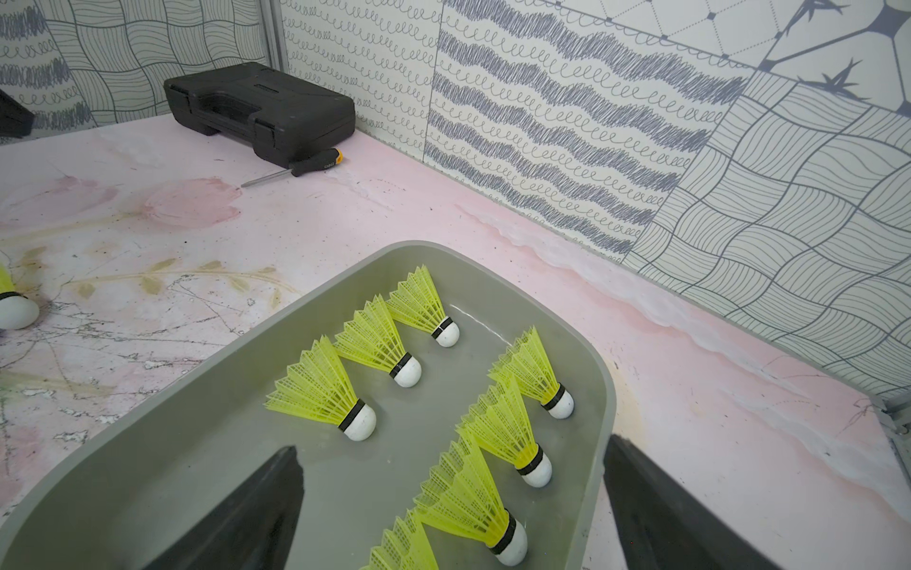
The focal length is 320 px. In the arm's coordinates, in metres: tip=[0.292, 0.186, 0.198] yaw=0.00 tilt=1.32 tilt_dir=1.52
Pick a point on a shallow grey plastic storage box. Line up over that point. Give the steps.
Shallow grey plastic storage box: at (128, 493)
Going straight down, the gripper lands at: (405, 555)
Error right in the picture ≈ -0.174 m
Error up in the picture ≈ 0.027 m
Picture right, in the arm's axes = (cos(yaw), sin(yaw)) = (cos(0.00), sin(0.00)) = (1.000, 0.000)
Picture up, in the arm's axes = (-sin(yaw), cos(yaw)) = (0.000, 1.000)
Move = error right · picture right + error up · picture up = -0.174 · (1.000, 0.000) + 0.027 · (0.000, 1.000) = (-0.174, 0.027) m
New position = tip + move = (0.292, 0.186) + (-0.174, 0.027) = (0.118, 0.213) m
Distance to move = √((-0.174)² + 0.027²) = 0.176 m
Already lined up (within 0.02 m)? 0.176 ≥ 0.02, so no
